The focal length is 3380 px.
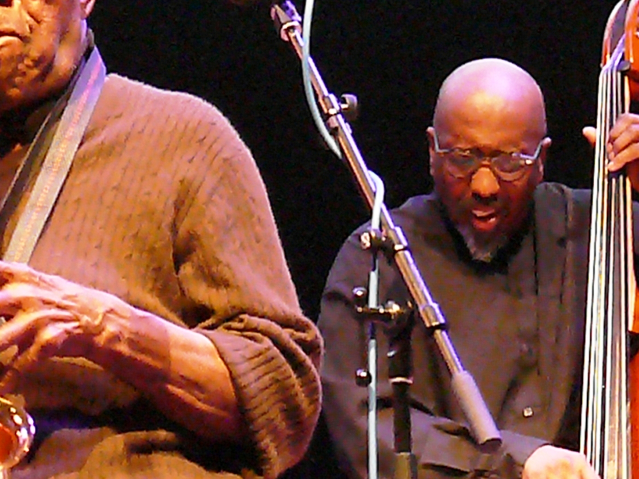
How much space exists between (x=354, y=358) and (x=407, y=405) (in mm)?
2582

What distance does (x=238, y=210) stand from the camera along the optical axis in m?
4.75

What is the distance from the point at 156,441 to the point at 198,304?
11.1 inches

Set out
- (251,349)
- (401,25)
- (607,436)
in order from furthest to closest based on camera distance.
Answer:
(401,25) → (607,436) → (251,349)

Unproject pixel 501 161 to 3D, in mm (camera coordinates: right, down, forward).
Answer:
(393, -168, 7312)

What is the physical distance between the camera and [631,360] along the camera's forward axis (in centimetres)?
636

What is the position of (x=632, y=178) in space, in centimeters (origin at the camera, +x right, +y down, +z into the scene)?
(63, -12, 682)

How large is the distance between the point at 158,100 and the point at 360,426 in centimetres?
195

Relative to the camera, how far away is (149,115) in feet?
16.1

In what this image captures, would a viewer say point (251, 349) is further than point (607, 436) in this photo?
No

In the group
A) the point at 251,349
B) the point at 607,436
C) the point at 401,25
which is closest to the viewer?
the point at 251,349

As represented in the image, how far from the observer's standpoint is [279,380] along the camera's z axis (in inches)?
179

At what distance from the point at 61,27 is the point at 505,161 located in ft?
8.50

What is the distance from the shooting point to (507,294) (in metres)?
7.26

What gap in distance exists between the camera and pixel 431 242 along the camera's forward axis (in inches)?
291

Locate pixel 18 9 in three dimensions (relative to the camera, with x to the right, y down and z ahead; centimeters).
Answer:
(-42, -32, 473)

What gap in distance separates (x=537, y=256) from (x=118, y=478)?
3084 mm

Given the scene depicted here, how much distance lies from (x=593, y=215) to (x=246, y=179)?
6.40 feet

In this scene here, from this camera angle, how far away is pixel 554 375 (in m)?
7.01

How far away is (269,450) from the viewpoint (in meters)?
4.59

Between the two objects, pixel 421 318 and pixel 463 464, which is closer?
pixel 421 318

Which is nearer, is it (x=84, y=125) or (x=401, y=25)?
(x=84, y=125)

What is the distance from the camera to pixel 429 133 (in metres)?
7.48
